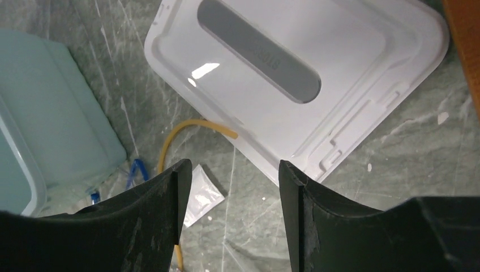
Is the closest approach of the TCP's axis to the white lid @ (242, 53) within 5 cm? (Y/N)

Y

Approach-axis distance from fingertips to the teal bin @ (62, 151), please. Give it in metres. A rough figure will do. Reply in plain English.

Along where the gripper points, the separation between its tips and the teal bin @ (62, 151) is 0.11 m.

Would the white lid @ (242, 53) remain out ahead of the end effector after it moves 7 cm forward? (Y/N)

Y

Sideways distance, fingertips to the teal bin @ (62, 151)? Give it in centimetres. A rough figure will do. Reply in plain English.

Measured left/right from the fingertips, the teal bin @ (62, 151) sits 23 cm to the left.

